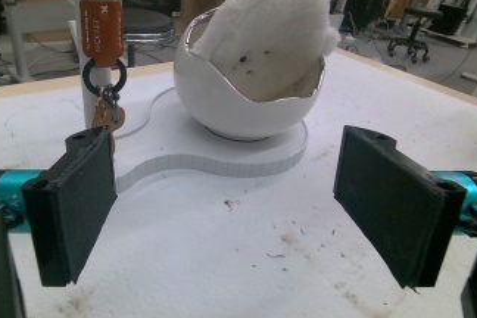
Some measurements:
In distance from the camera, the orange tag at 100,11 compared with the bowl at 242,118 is closer.
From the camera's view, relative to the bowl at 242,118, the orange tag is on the left.
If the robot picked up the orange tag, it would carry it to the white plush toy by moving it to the right in the frame.
